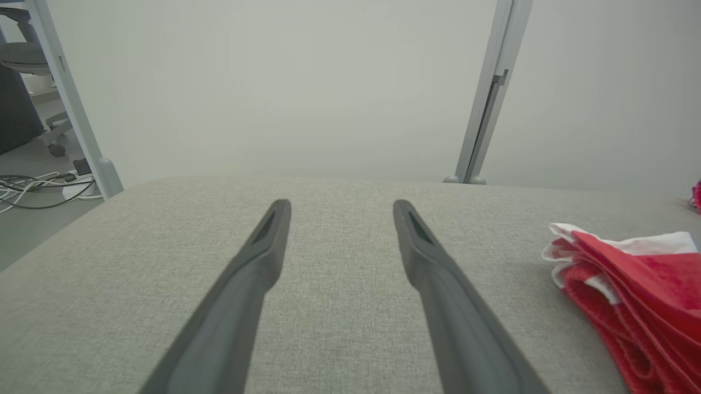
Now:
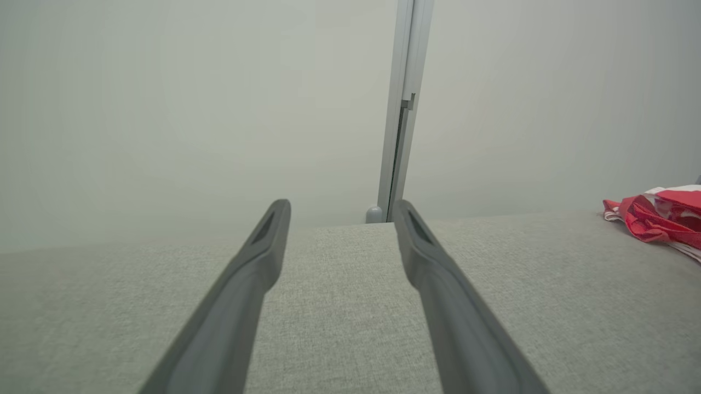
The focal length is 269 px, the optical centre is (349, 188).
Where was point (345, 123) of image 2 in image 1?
[436, 97]
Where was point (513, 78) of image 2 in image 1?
[616, 59]
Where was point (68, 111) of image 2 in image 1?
[217, 78]
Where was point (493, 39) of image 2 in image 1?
[598, 18]
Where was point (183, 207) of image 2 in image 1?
[291, 161]
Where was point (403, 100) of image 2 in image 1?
[495, 76]
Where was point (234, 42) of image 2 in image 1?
[348, 22]
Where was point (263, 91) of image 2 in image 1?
[367, 65]
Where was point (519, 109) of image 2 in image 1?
[619, 92]
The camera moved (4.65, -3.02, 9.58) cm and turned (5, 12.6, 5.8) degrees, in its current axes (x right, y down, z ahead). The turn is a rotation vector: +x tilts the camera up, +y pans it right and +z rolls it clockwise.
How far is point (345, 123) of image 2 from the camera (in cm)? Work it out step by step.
Match in image 1: (436, 97)
Lens distortion: small
Corrected for the turn = (436, 97) rotated by (-5, -12.6, -5.8) degrees = (365, 121)
Shift in x = 365 - 345 = 20 px
Pixels from centre = 365 - 349 = 16 px
Depth = (focal length * move right - pixels from centre * move ahead) / shift = (269 * 4.65 - 16 * 9.58) / 20 = (1250.85 - 153.28) / 20 = 1097.57 / 20 = 54.9 cm
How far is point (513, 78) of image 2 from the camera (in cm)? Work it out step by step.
Match in image 1: (616, 59)
Lens distortion: too large to triangulate
Depth ~ 57.9 cm
